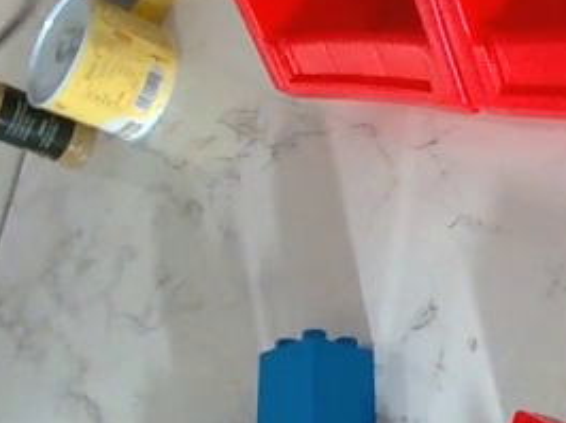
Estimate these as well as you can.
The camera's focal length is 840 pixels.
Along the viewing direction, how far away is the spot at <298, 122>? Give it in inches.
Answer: 16.1 inches
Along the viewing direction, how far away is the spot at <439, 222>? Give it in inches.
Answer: 12.4 inches
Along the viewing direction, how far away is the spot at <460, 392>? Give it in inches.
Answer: 11.2 inches
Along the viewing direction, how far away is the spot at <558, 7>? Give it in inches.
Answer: 10.7 inches
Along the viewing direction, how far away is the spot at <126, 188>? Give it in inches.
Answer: 21.0 inches
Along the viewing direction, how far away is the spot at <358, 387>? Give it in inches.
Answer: 12.2 inches
